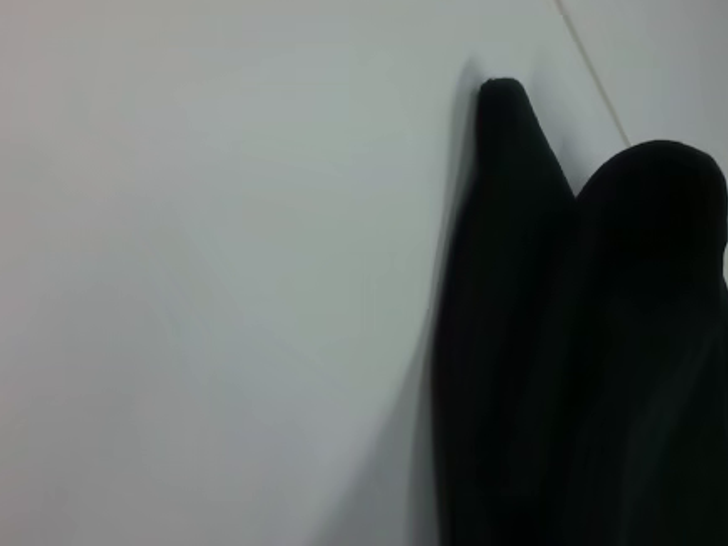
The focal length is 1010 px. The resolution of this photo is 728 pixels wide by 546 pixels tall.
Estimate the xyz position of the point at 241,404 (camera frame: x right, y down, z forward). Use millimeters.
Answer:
(-22, 23, 179)

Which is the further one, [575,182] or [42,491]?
[575,182]

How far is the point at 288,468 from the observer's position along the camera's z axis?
185mm

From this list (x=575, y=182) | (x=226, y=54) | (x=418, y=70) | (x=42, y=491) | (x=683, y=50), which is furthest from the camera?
(x=683, y=50)

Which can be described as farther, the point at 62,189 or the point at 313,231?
the point at 313,231

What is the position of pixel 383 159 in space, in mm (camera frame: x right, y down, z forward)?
(4, -27, 239)

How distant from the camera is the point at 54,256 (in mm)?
151

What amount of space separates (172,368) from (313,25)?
95mm

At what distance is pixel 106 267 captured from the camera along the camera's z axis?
0.523 ft

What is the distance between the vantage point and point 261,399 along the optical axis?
183mm

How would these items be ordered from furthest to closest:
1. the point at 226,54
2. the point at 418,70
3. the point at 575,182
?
the point at 575,182 > the point at 418,70 > the point at 226,54

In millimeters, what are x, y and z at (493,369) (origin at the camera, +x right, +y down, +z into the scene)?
(32, 24, 250)

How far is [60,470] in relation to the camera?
14.3 centimetres

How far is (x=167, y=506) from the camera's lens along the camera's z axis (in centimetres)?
15.9

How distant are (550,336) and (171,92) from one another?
12.4 cm

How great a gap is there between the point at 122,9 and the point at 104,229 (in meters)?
0.041

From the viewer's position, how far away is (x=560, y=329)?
0.866 feet

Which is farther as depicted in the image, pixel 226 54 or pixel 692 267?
pixel 692 267

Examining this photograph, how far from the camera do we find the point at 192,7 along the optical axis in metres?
0.193

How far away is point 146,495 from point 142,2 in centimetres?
8.6

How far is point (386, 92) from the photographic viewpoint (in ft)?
0.812

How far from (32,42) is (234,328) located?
58 millimetres

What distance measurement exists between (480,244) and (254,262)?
3.42 inches
